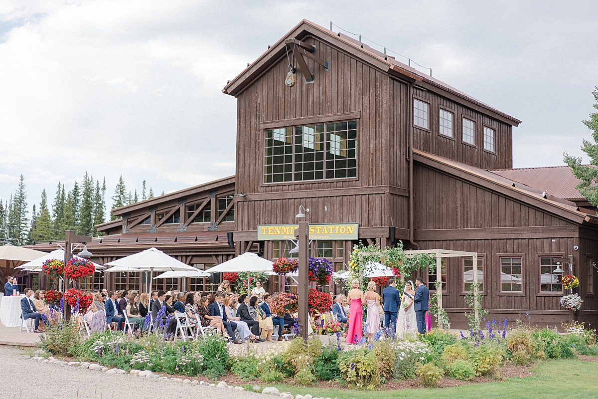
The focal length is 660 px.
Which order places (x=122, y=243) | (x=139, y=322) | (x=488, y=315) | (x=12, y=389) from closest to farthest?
(x=12, y=389) → (x=139, y=322) → (x=488, y=315) → (x=122, y=243)

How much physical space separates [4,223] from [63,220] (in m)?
6.44

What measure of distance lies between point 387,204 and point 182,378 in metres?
11.6

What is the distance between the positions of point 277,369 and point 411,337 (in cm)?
307

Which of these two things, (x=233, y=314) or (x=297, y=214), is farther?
(x=297, y=214)

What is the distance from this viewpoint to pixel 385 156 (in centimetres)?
2089

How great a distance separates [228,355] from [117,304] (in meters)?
7.46

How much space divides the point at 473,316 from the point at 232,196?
487 inches

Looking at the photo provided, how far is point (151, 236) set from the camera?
2878 centimetres

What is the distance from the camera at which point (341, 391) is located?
31.5 feet

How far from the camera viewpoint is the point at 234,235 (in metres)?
23.6

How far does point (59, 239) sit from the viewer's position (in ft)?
247

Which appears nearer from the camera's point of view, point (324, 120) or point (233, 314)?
point (233, 314)

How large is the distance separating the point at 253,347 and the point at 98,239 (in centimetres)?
1992

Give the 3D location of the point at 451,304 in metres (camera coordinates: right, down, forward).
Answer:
(4.72, 3.27, 20.62)

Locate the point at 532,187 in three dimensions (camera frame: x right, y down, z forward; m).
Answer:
(8.22, -0.41, 23.41)

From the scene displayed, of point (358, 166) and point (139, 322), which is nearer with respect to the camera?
point (139, 322)

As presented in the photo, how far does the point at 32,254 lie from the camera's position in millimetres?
26453

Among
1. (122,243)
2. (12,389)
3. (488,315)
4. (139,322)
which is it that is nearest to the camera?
(12,389)

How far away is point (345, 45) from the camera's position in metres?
21.5

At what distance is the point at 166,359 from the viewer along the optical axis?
10.8 m

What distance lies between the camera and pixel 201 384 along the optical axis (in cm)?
986

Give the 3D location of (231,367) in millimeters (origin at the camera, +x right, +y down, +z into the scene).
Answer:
(-1102, 2736, 10844)
